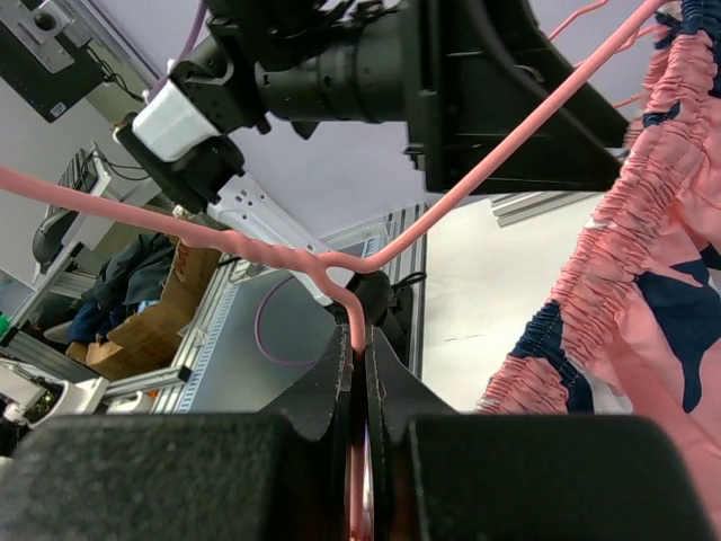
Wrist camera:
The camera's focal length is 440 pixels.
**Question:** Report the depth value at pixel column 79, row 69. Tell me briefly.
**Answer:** About 0.724m.

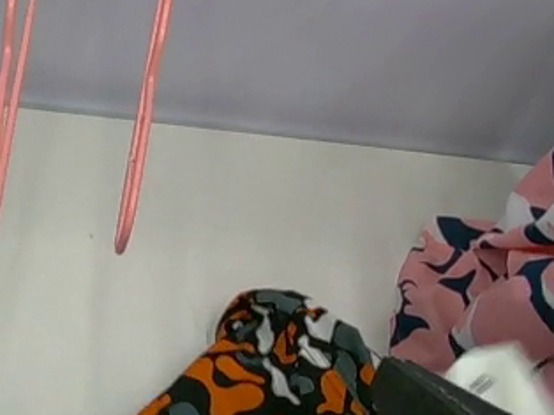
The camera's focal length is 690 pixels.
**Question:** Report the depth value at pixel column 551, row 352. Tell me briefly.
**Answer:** About 0.461m.

